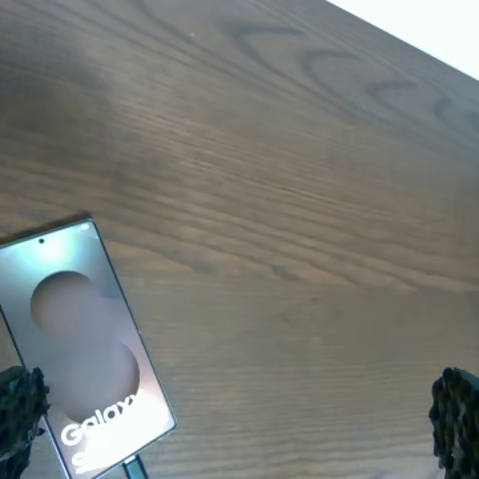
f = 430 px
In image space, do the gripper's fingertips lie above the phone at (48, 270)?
No.
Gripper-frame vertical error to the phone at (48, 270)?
It's 7.2 centimetres down in the gripper's frame.
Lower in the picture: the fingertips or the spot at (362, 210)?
In the picture, the fingertips appear lower than the spot at (362, 210).
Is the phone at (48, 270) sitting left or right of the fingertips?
I'm going with left.
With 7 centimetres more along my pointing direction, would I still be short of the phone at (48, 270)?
yes
